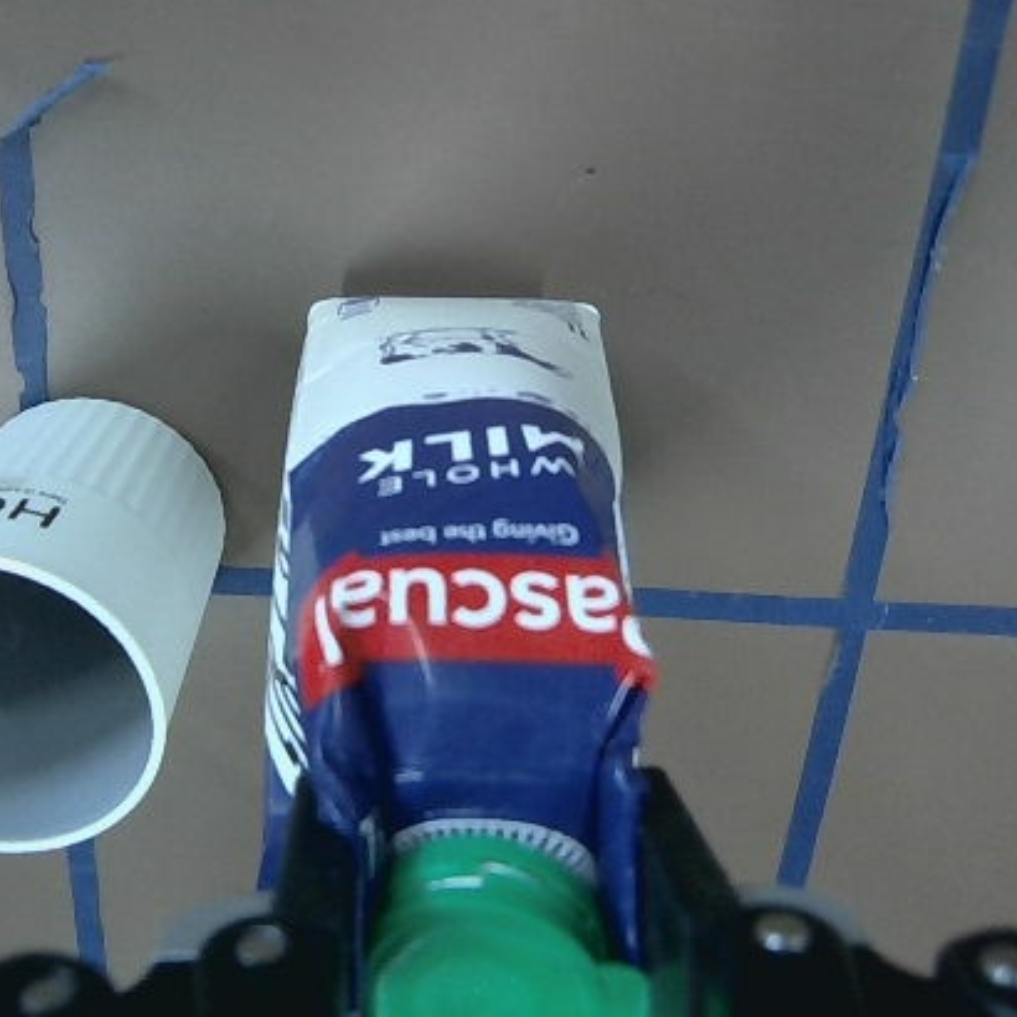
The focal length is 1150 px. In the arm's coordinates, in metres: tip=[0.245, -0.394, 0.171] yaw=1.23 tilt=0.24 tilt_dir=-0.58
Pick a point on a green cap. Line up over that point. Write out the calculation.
Green cap: pixel (487, 928)
Spot straight below the gripper: (481, 836)
Error right in the picture ≈ 0.000 m
Error up in the picture ≈ 0.008 m (measured parallel to the ground, though from here the point appears below the landing spot)
Picture right, in the arm's axes = (cos(yaw), sin(yaw)) = (cos(1.23), sin(1.23)) = (0.334, 0.942)
Picture up, in the arm's axes = (-sin(yaw), cos(yaw)) = (-0.942, 0.334)
Move = error right · picture right + error up · picture up = 0.000 · (0.334, 0.942) + 0.008 · (-0.942, 0.334) = (-0.008, 0.003) m
Goal = tip + move = (0.245, -0.394) + (-0.008, 0.003) = (0.237, -0.391) m
Distance to move = √((-0.008)² + 0.003²) = 0.009 m
Lined up already (within 0.02 m)? 0.009 < 0.02, so yes
